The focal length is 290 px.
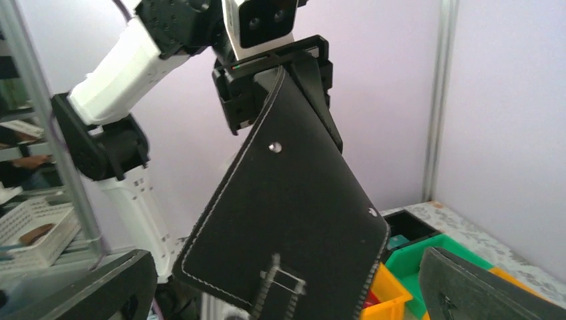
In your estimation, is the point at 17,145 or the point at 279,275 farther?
the point at 17,145

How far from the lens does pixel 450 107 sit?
2.716ft

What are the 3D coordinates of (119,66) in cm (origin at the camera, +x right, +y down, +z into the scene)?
(-20.1, -11.7, 34.5)

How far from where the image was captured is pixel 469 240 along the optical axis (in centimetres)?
74.3

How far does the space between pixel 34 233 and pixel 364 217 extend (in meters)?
1.114

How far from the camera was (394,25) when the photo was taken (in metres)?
0.754

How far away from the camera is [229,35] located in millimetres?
214

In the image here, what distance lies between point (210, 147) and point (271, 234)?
0.679 metres

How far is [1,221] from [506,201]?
55.11 inches

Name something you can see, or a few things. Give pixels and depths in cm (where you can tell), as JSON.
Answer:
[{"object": "holder", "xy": [294, 213], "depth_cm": 12.6}, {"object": "teal card", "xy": [398, 241]}, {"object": "orange tray", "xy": [390, 293], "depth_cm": 54.2}, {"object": "green tray", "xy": [417, 260]}, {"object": "black tray", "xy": [410, 220], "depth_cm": 73.5}]

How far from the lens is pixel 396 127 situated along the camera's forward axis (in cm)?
86.1

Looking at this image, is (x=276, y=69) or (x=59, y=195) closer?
(x=276, y=69)

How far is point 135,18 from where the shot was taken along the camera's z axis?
30.9 centimetres

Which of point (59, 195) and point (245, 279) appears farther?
point (59, 195)

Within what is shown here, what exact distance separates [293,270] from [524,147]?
0.749 meters

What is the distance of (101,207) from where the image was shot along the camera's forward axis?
75.3cm

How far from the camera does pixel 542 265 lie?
2.081 feet

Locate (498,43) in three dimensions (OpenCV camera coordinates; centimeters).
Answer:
(49.8, -27.8, 65.9)
